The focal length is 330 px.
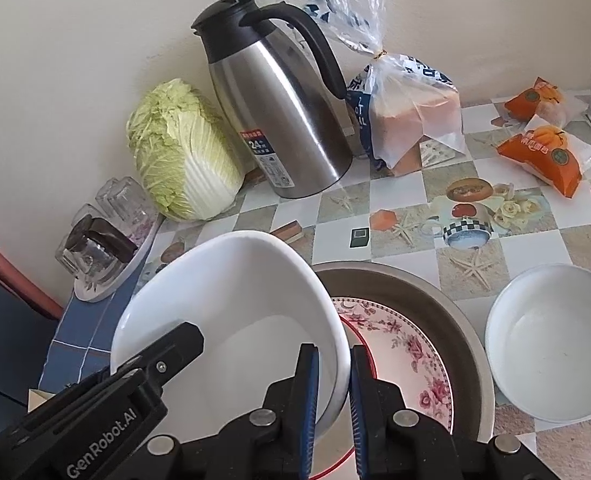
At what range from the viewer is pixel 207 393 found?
163 millimetres

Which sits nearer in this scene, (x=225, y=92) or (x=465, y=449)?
(x=465, y=449)

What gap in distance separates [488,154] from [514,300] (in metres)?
0.231

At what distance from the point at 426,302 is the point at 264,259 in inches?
5.12

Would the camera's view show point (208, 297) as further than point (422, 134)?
No

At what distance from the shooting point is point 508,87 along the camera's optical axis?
0.397 metres

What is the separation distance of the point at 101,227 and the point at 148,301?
42.1 cm

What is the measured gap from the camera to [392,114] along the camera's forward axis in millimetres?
315

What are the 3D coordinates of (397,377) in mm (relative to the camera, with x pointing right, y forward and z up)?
(72, 215, -98)

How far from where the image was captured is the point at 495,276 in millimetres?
258

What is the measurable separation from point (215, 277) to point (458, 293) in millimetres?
211

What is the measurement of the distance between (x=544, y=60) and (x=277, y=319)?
1.734ft

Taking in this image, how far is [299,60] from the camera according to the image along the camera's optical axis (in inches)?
13.80

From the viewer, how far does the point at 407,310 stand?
225 millimetres

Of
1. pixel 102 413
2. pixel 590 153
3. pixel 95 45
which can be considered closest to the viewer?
pixel 102 413

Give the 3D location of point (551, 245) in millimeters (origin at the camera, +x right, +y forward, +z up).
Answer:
(240, 245, 0)

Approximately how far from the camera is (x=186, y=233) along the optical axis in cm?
52.5

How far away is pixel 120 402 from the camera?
9.5 cm

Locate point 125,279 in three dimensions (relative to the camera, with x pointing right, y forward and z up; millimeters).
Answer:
(-304, 532, -64)

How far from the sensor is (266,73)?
34.1cm

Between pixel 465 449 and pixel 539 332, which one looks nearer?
pixel 465 449

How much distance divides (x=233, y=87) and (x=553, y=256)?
382 millimetres

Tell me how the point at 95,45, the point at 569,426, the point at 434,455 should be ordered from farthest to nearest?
1. the point at 95,45
2. the point at 569,426
3. the point at 434,455
